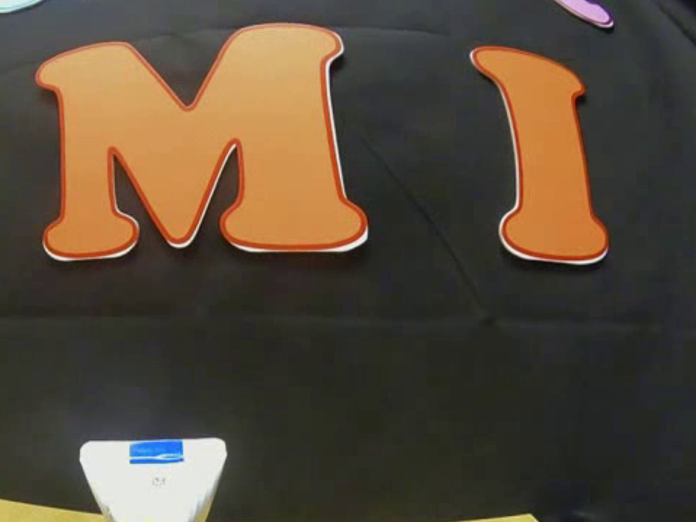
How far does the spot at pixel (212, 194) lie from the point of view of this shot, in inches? about 18.2 inches
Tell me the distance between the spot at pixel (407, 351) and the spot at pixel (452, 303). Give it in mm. about 75 millimeters
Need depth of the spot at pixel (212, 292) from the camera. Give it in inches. about 18.3 inches
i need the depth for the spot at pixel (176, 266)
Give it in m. about 0.461 meters
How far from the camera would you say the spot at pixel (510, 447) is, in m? about 0.496 meters
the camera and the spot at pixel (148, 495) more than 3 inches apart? yep
